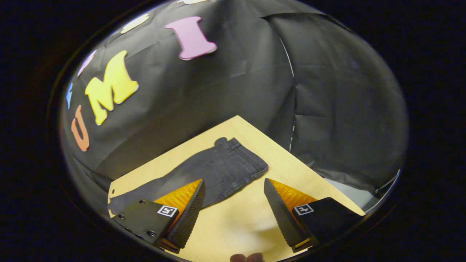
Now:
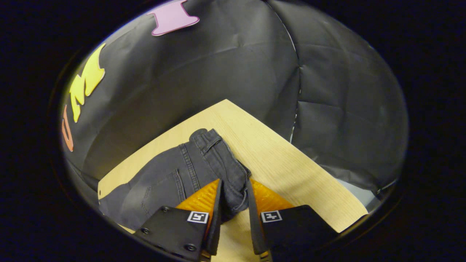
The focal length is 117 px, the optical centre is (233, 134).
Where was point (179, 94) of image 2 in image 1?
[202, 111]
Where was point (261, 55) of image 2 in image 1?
[264, 80]
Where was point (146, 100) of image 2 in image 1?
[176, 113]
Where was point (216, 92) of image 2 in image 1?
[229, 109]
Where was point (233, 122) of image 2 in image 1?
[245, 133]
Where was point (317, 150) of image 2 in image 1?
[313, 155]
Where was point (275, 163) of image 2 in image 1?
[268, 154]
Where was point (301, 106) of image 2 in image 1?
[297, 118]
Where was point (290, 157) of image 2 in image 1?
[276, 151]
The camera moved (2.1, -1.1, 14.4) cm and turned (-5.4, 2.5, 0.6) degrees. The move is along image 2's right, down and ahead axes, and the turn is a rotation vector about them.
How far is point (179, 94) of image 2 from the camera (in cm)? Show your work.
Same point in image 1: (202, 111)
Lens distortion: too large to triangulate
Estimated depth: about 35.2 cm
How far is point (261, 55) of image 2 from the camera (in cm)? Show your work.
Same point in image 1: (264, 80)
Lens distortion: too large to triangulate
Estimated depth: about 35.0 cm
